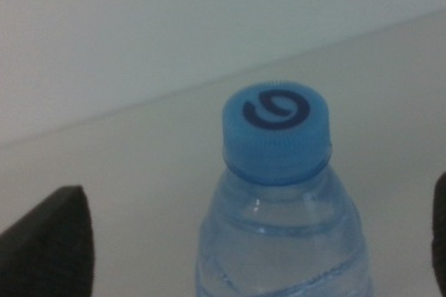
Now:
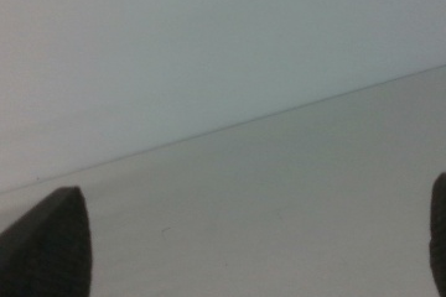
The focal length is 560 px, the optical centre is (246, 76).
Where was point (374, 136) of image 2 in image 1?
[341, 106]
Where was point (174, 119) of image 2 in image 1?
[45, 90]
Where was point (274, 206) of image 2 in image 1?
[198, 204]
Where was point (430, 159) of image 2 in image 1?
[424, 128]
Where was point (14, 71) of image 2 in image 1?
out of view
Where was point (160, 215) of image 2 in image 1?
hidden
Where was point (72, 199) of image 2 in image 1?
on the gripper
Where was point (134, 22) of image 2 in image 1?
out of view
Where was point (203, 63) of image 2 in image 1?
out of view
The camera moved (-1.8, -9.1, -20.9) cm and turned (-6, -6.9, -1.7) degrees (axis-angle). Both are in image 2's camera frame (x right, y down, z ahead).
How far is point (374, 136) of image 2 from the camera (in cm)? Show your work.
Match in image 1: (341, 106)
Lens distortion: small
With the camera's turn undone = (341, 106) rotated by (6, 6.9, 1.7) degrees = (412, 51)
Disparity in y = 51 - 136 = -85 px
Pixels from centre = 51 - 76 = -25 px
Depth = (focal length * move down - pixels from centre * move ahead) / disparity = (560 * (-9.1) - (-25) * (-20.9)) / (-85) = (-5096 - 522.5) / (-85) = -5618.5 / (-85) = 66.1 cm
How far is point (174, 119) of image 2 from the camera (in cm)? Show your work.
Match in image 1: (45, 90)
Lens distortion: small
With the camera's turn undone = (45, 90) rotated by (6, 6.9, 1.7) degrees = (118, 27)
Disparity in y = 27 - 119 = -92 px
Pixels from centre = 27 - 76 = -49 px
Depth = (focal length * move down - pixels from centre * move ahead) / disparity = (560 * (-9.1) - (-49) * (-20.9)) / (-92) = (-5096 - 1024.1) / (-92) = -6120.1 / (-92) = 66.5 cm
